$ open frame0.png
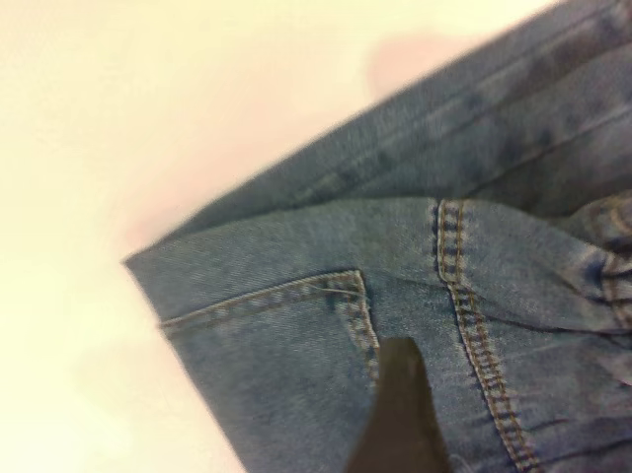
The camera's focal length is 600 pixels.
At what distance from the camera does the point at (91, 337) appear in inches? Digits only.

12.0

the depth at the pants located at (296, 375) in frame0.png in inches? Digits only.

10.9

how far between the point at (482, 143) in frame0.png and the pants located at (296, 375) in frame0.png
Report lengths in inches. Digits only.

5.2

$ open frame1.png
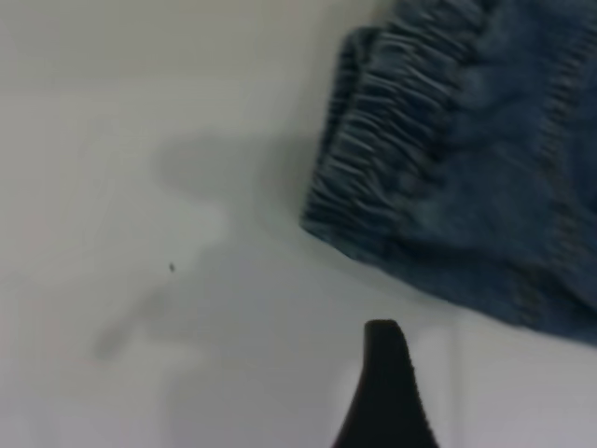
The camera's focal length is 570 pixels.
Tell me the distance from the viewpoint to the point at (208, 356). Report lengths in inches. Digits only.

10.8

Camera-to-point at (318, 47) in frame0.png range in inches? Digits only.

10.9

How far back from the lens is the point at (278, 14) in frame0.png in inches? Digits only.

11.0

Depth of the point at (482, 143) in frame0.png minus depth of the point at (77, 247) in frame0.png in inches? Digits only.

-1.9

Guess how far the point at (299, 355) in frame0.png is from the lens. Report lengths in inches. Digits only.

10.9

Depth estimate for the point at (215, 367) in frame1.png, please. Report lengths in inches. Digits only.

10.7

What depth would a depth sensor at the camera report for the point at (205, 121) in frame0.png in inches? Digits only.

11.3

